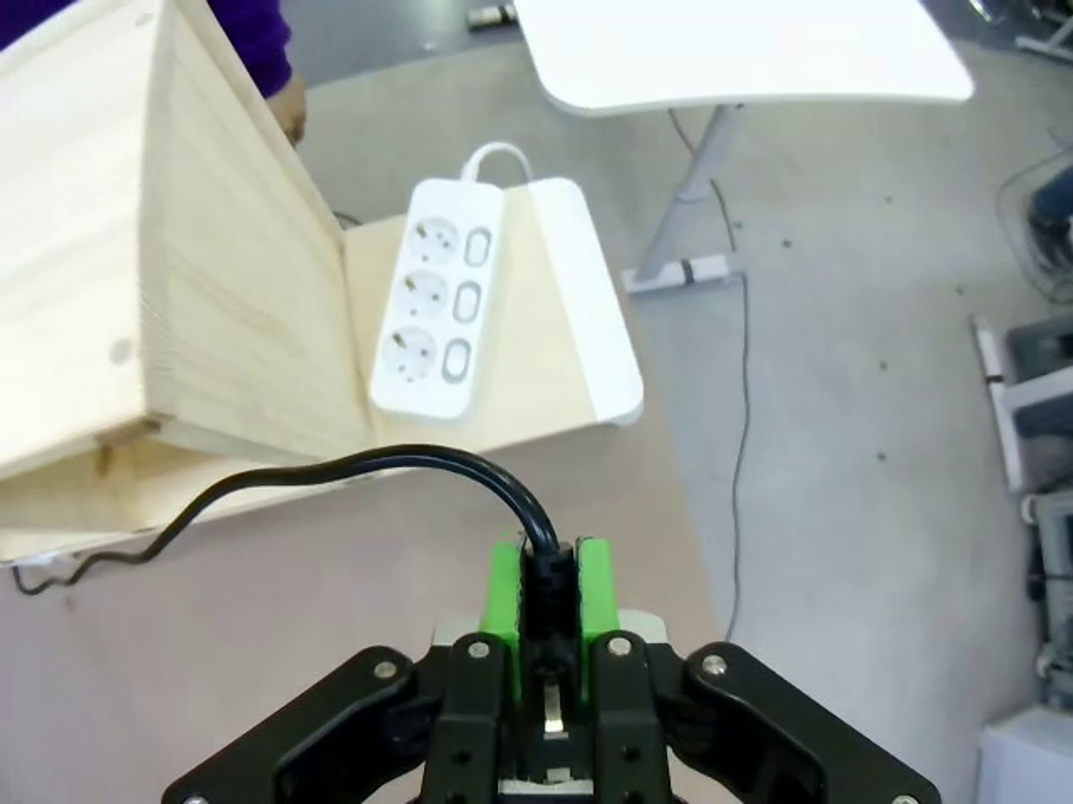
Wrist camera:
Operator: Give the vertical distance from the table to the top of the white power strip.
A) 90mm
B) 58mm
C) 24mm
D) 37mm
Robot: A) 90mm
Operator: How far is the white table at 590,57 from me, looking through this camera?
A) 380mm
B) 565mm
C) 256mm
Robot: B) 565mm
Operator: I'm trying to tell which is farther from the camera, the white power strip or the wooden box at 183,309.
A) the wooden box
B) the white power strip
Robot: B) the white power strip
